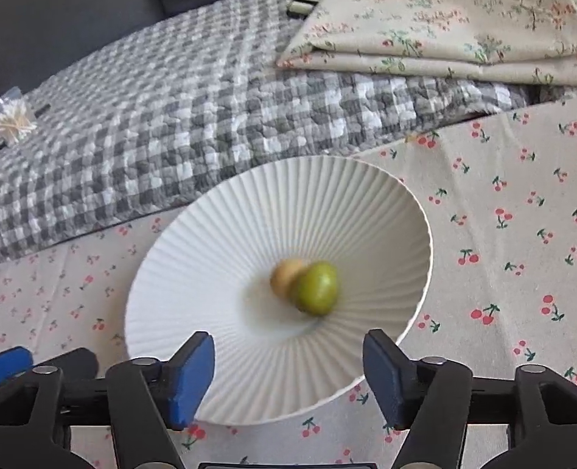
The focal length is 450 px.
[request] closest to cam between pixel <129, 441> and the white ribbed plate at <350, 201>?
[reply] pixel <129, 441>
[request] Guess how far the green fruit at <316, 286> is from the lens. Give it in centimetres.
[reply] 28.7 cm
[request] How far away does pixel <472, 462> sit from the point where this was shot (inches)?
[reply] 7.8 in
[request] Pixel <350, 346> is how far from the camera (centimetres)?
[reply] 24.6 cm
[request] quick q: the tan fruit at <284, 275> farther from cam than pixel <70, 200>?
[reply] no
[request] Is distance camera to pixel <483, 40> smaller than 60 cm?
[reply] yes
